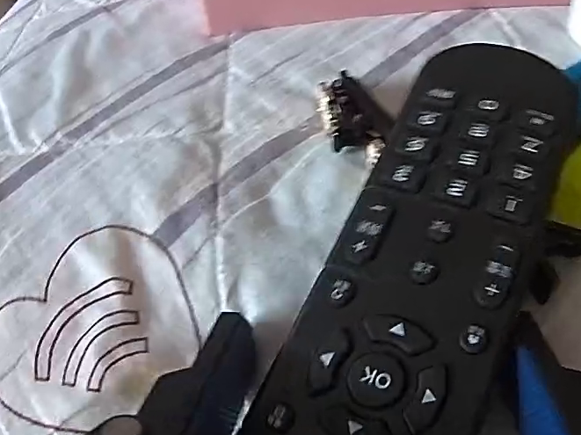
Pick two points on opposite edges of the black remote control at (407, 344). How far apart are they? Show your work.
Physical size: about 3.9 cm
Edge pixels: (306, 301), (493, 381)
Size in the image = sqrt((493 - 306)^2 + (381 - 301)^2) = 203 px
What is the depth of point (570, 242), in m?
0.131
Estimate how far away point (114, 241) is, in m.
0.135
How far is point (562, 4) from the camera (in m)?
0.220
